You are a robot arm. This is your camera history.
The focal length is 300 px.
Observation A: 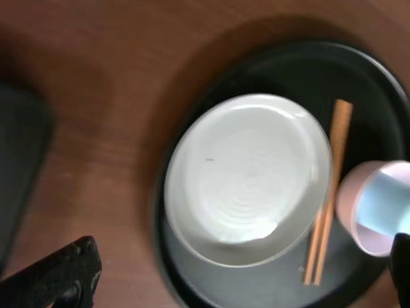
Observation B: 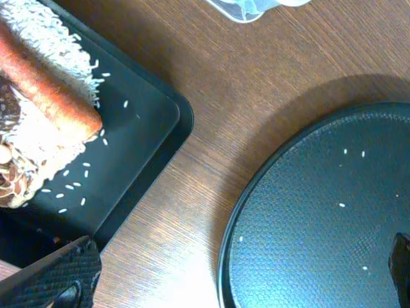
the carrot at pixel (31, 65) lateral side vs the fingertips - left
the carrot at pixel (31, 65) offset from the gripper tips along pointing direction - 153mm
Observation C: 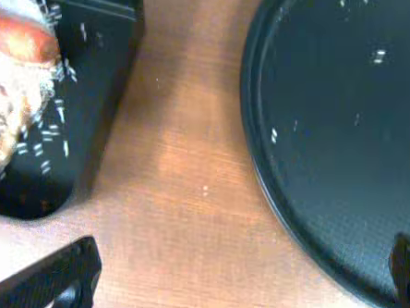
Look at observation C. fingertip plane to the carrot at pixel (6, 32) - 145mm
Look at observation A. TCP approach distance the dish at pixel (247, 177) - 208mm
